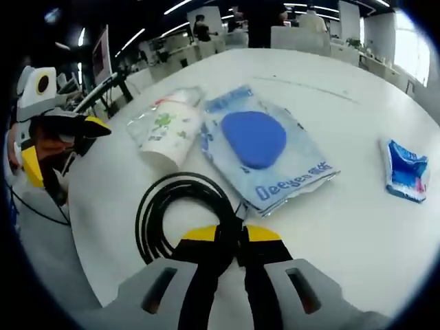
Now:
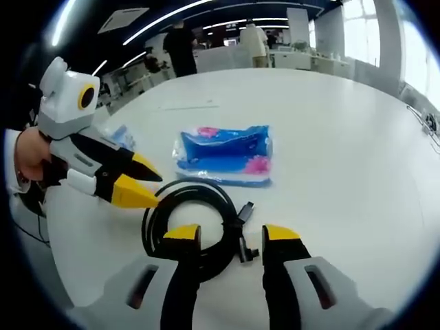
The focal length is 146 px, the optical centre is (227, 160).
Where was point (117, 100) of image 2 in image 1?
[155, 67]
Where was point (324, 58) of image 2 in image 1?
[377, 61]
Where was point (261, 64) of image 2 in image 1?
[317, 52]
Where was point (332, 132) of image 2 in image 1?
out of view
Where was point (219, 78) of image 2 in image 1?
[317, 62]
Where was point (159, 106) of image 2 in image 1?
[268, 74]
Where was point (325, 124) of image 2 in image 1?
out of view
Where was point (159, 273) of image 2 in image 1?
on the gripper
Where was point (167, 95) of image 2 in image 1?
[264, 63]
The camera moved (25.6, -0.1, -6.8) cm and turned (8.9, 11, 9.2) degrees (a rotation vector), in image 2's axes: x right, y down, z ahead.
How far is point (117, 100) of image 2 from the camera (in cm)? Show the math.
Same point in image 1: (155, 67)
Lens distortion: too large to triangulate
Depth by eye ~ 356.1 cm
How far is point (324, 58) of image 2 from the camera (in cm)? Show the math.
Same point in image 1: (377, 61)
Lens distortion: too large to triangulate
Depth by eye ~ 182.7 cm
